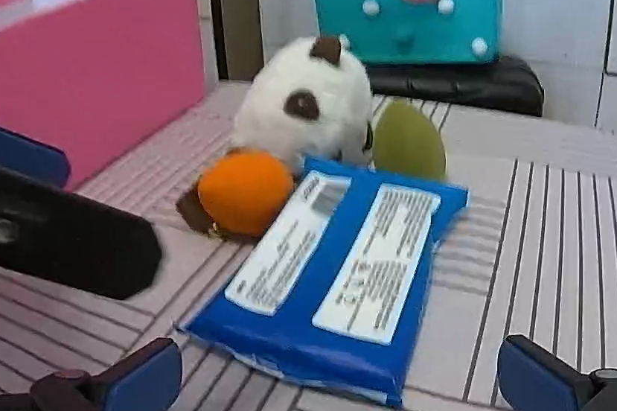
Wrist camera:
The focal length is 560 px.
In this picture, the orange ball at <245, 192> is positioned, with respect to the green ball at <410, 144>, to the left.
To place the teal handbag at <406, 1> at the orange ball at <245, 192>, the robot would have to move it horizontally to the left in the image.
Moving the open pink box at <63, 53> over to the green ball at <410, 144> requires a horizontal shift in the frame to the right.
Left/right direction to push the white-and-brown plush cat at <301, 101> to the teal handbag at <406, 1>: right.
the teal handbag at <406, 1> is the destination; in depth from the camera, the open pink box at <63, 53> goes farther
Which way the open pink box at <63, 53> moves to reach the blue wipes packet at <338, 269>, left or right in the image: right.
